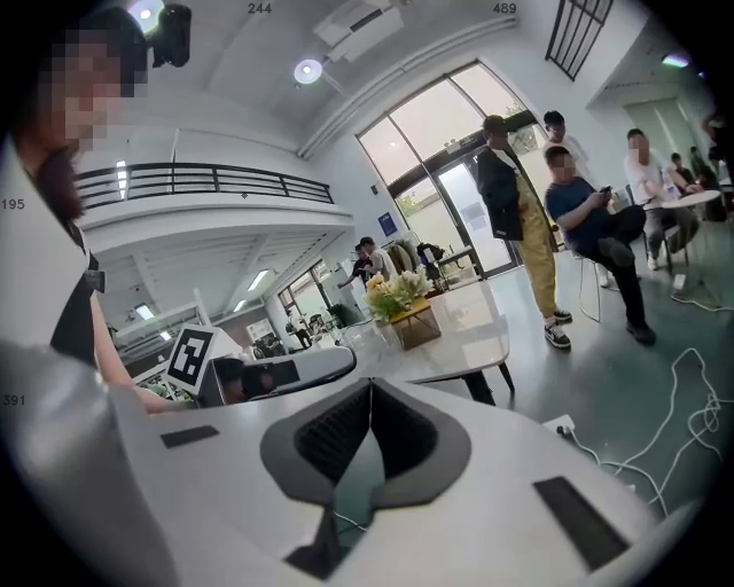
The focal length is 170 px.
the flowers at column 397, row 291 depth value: 1.9 ft
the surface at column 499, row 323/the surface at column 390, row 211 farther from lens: the surface at column 390, row 211
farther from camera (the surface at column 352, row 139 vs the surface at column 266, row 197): the surface at column 352, row 139
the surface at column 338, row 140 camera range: 11.4 ft
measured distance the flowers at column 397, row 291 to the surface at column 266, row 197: 8.8 ft
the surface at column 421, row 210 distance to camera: 11.3 ft
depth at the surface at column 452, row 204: 10.2 ft
